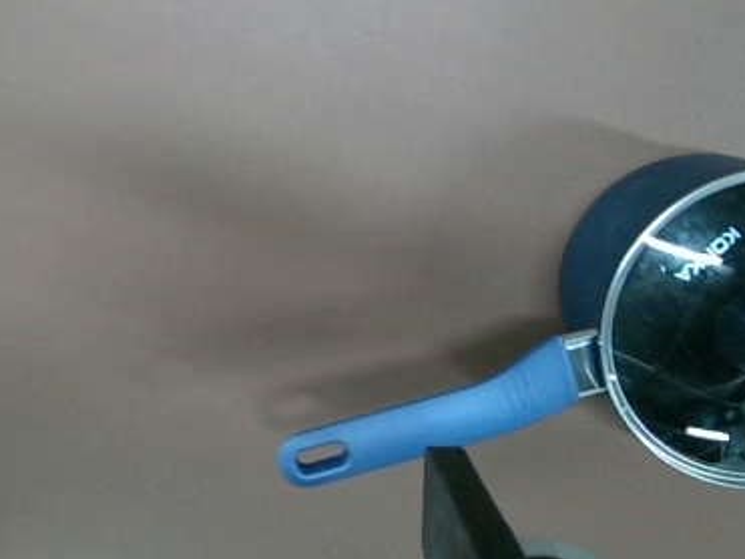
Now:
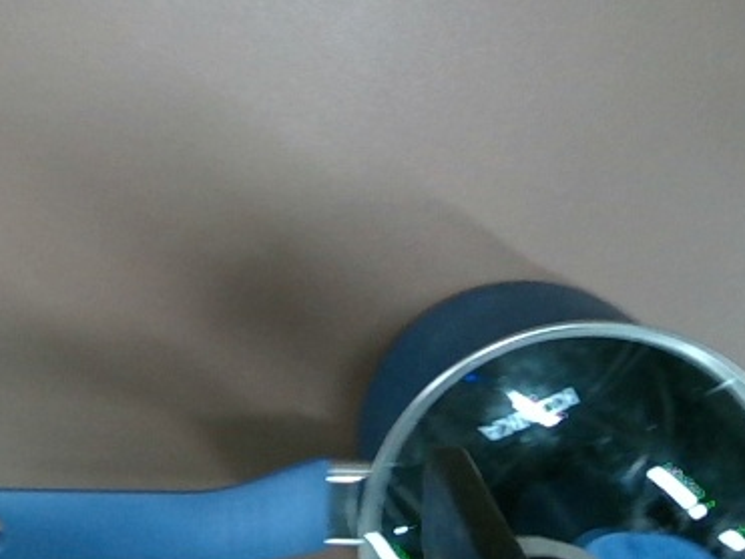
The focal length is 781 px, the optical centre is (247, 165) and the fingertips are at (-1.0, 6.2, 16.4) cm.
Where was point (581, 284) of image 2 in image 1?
[707, 149]
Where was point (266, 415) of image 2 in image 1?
[487, 323]
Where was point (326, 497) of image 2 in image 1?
[569, 362]
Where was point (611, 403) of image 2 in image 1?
out of view
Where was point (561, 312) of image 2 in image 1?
[703, 174]
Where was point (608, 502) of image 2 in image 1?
out of view
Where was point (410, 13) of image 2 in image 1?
out of view
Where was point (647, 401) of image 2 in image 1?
out of view
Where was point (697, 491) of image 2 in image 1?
out of view
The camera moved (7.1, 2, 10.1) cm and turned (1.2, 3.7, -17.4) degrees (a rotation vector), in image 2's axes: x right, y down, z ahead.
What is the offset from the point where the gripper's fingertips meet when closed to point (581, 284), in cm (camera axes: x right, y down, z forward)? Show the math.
Same point in image 1: (707, 149)
Lens distortion: too large to triangulate
Estimated depth ≈ 37.1 cm
Right of the camera = (x - centre x) * depth / focal length = (581 - 247) * 37.1 / 781 = 15.9 cm
Down from the camera = (y - centre y) * depth / focal length = (284 - 165) * 37.1 / 781 = 5.7 cm
From the fingertips = (right, down, depth) - fingertips = (15.9, 5.7, 37.1) - (-1.0, 6.2, 16.4) = (16.9, -0.5, 20.7) cm
Would closing now pinch that exact spot? no
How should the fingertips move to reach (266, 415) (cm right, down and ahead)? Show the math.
Same point in image 1: (487, 323)
Lens distortion: small
With the camera's turn undone = (487, 323) rotated by (-1.2, -3.7, 17.4) degrees = (375, 394)
Shift in x = 375 - 266 = 109 px
Pixels from centre = 375 - 247 = 128 px
Depth = (focal length * move right - pixels from centre * move ahead) / shift = (781 * 7.1 - 128 * 10.1) / 109 = (5545.1 - 1292.8) / 109 = 4252.3 / 109 = 39.0 cm
Right of the camera = (x - centre x) * depth / focal length = (266 - 247) * 39.0 / 781 = 0.9 cm
Down from the camera = (y - centre y) * depth / focal length = (415 - 165) * 39.0 / 781 = 12.5 cm
From the fingertips = (right, down, depth) - fingertips = (0.9, 12.5, 39.0) - (-1.0, 6.2, 16.4) = (1.9, 6.3, 22.6) cm
Would closing now pinch that exact spot? no
